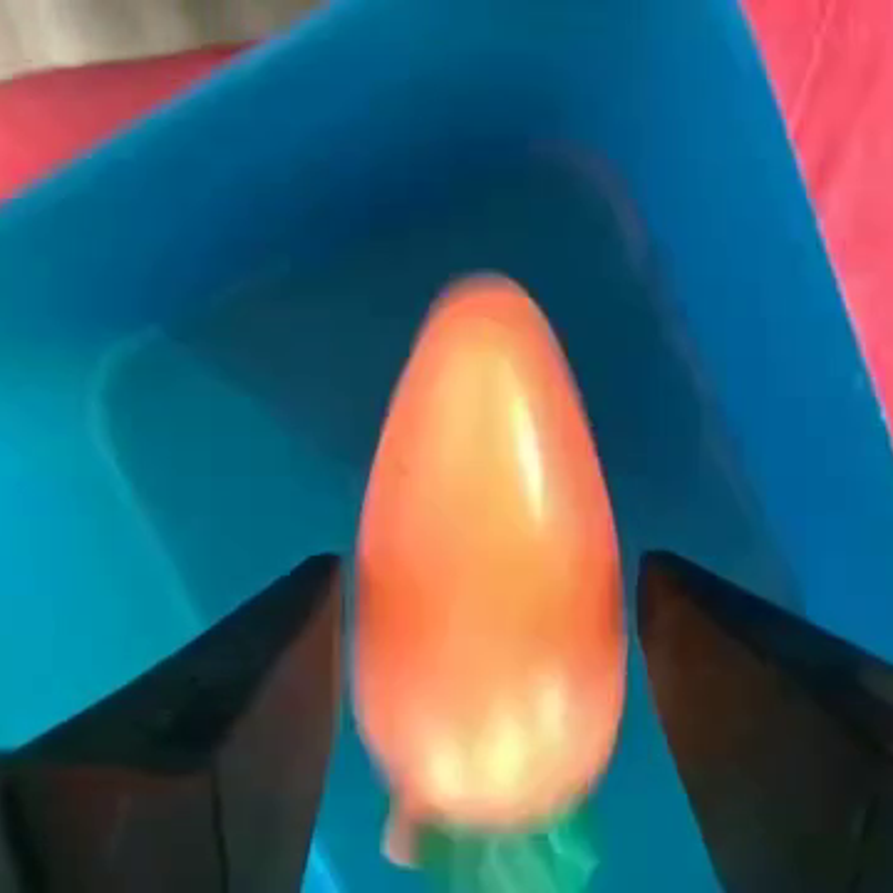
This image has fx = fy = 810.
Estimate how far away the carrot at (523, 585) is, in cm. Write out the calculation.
Physical size ~ 3.3 cm
Opposite edges: (355, 585), (621, 585)
Size in pixels = 621 - 355 = 266 px
Distance from the camera = focal length * physical size / size in pixels = 810 * 3.3 / 266 = 10.0 cm
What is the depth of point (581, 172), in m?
0.130
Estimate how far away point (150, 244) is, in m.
0.106
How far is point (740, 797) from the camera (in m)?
0.078
